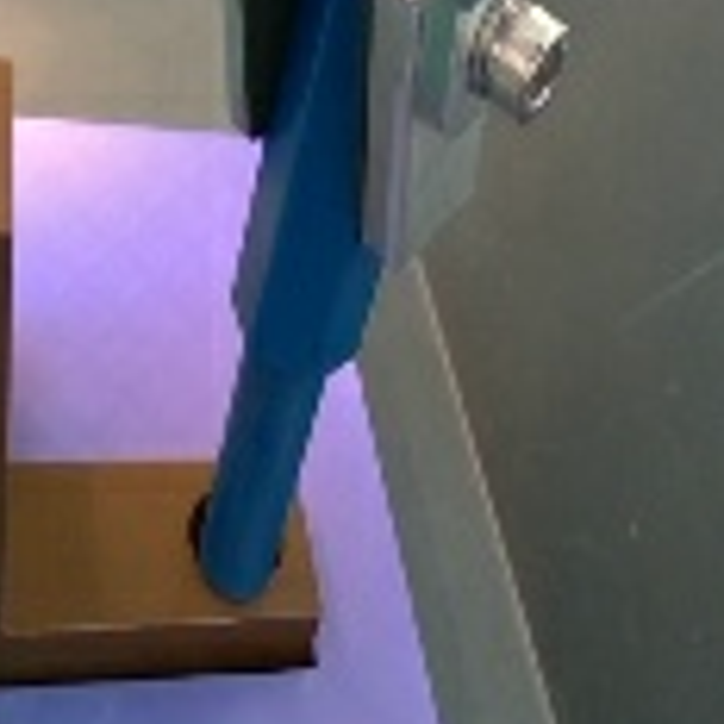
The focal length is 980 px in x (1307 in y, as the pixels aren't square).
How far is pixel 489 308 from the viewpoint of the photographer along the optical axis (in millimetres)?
323

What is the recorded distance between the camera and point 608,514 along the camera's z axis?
26.7 cm

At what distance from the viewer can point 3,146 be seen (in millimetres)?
129

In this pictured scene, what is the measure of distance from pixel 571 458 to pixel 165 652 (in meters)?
0.14

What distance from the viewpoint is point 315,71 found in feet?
0.46

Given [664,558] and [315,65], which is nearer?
[315,65]

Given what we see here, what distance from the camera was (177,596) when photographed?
0.600 ft

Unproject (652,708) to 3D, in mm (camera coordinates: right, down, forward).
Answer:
(71, 64, 245)

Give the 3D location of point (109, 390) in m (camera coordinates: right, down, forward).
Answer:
(-0.057, 0.005, 0.216)

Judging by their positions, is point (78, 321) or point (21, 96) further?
point (21, 96)

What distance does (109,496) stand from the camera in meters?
0.19

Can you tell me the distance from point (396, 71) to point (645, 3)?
0.18m

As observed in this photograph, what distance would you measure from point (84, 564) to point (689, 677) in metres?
0.14

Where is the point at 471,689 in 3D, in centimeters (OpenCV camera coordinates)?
(2.9, 6.6, 26.7)

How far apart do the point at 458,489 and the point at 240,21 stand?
0.611 ft

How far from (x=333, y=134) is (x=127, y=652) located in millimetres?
84

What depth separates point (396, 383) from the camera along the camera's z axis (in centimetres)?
32.2

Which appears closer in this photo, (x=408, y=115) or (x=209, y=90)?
(x=408, y=115)

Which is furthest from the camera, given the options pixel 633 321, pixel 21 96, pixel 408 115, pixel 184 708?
pixel 21 96

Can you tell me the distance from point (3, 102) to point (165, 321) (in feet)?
0.33

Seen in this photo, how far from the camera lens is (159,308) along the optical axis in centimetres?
23.4

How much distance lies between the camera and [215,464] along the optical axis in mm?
184

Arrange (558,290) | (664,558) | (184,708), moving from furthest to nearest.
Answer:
(558,290), (664,558), (184,708)
